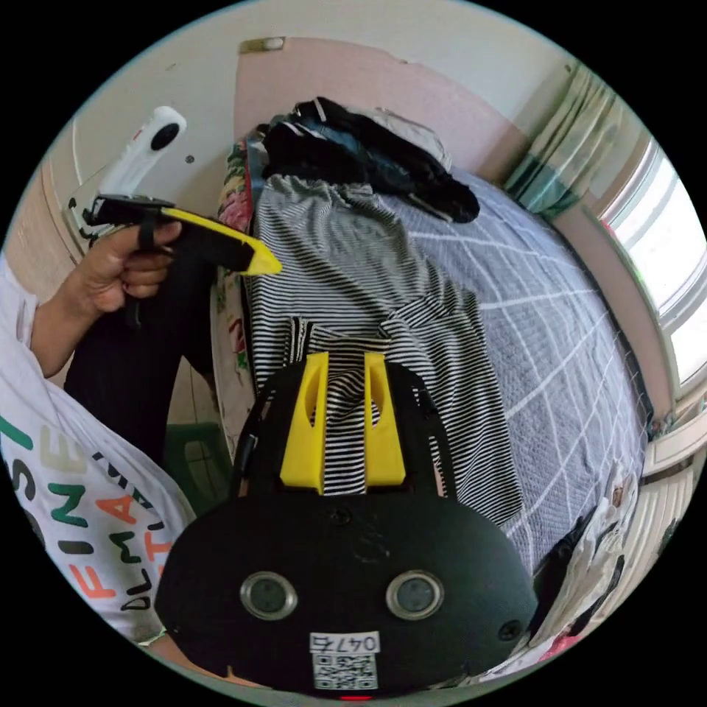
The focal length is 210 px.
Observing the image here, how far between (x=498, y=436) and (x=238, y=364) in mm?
309

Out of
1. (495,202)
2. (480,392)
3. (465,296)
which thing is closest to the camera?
(480,392)

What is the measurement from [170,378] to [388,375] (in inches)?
12.69

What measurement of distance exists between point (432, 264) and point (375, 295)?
0.439ft

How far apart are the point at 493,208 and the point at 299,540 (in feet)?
3.270

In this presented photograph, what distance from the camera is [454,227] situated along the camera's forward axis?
0.389 metres

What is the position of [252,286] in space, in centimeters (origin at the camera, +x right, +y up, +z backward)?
(-10.7, 7.5, -19.3)

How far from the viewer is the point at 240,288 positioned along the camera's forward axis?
0.692ft

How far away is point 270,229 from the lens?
0.218m

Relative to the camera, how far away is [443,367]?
22.0cm

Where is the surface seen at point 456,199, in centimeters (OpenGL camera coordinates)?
(24.9, 38.8, -37.9)

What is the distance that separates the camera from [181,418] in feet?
1.680

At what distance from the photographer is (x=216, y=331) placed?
22.6 centimetres

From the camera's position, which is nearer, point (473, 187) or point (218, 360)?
point (218, 360)

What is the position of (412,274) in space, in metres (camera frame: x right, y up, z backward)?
(0.081, 0.118, -0.268)

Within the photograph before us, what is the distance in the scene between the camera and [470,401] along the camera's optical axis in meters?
0.213

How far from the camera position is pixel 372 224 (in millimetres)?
299

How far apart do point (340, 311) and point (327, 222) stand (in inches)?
6.54

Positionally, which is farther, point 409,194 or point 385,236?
point 409,194

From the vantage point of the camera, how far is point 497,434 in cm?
21.0

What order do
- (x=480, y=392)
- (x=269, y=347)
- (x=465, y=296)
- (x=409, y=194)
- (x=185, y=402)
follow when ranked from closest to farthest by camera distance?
1. (x=269, y=347)
2. (x=480, y=392)
3. (x=465, y=296)
4. (x=409, y=194)
5. (x=185, y=402)

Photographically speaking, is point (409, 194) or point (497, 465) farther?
point (409, 194)

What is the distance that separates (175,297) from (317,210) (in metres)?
0.229
